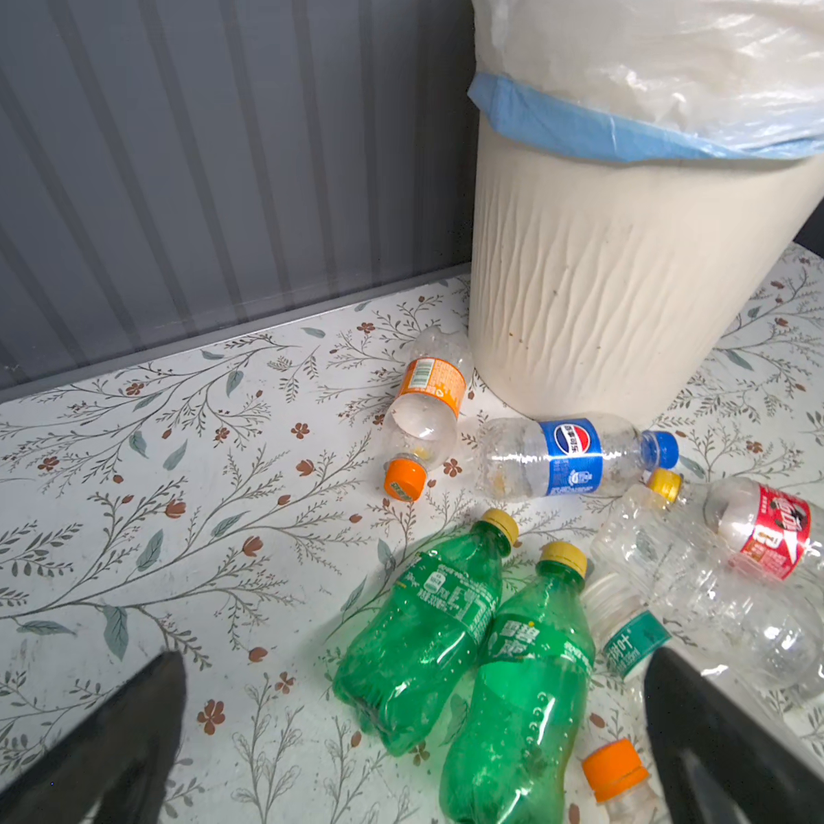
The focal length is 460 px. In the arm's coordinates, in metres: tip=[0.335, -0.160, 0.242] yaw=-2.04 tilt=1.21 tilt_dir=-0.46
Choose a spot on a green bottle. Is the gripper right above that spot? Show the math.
Green bottle: at (510, 753)
Going straight down, the gripper lands at: (411, 803)
Gap right in the image ~ 0.049 m
Gap up in the image ~ 0.014 m
Image right, in the arm's axes = (cos(yaw), sin(yaw)) = (cos(-2.04), sin(-2.04)) = (-0.452, -0.892)
Image up, in the arm's axes = (-sin(yaw), cos(yaw)) = (0.892, -0.452)
Move = gap right * image right + gap up * image up = 0.049 * (-0.452, -0.892) + 0.014 * (0.892, -0.452) = (-0.010, -0.050) m
Target = tip + move = (0.335, -0.160) + (-0.010, -0.050) = (0.325, -0.210) m
Distance to move = sqrt((-0.010)**2 + (-0.050)**2) = 0.051 m
Lined up (within 0.02 m)? 0.051 >= 0.02, so no
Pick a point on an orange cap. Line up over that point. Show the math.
Orange cap: at (615, 770)
Going straight down, the gripper lands at: (411, 803)
Gap right in the image ~ 0.105 m
Gap up in the image ~ 0.008 m
Image right, in the arm's axes = (cos(yaw), sin(yaw)) = (cos(-2.04), sin(-2.04)) = (-0.452, -0.892)
Image up, in the arm's axes = (-sin(yaw), cos(yaw)) = (0.892, -0.452)
Move = gap right * image right + gap up * image up = 0.105 * (-0.452, -0.892) + 0.008 * (0.892, -0.452) = (-0.040, -0.097) m
Target = tip + move = (0.335, -0.160) + (-0.040, -0.097) = (0.295, -0.257) m
Distance to move = sqrt((-0.040)**2 + (-0.097)**2) = 0.105 m
Lined up before the move (within 0.02 m)? 0.105 >= 0.02, so no
